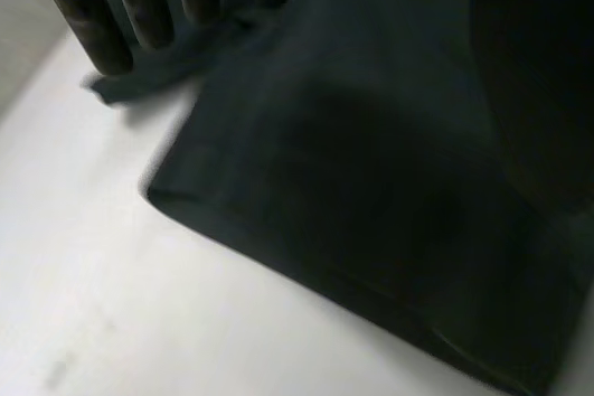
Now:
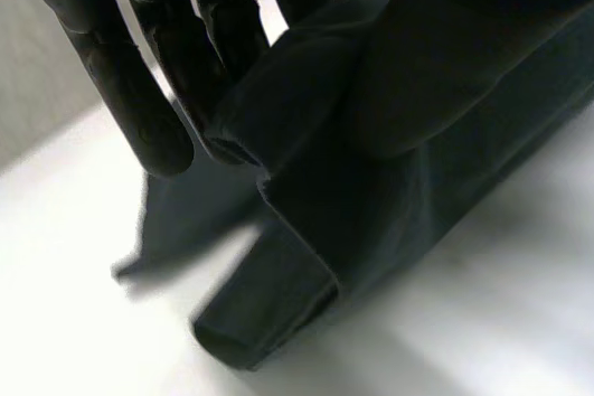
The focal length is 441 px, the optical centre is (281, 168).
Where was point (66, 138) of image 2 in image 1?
[30, 95]
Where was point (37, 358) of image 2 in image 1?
[64, 289]
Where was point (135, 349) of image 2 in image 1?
[145, 256]
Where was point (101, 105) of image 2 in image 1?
[53, 54]
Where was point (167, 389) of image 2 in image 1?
[181, 279]
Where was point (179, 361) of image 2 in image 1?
[185, 254]
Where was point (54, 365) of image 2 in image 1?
[80, 290]
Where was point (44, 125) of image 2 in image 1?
[5, 89]
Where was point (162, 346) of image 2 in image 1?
[168, 246]
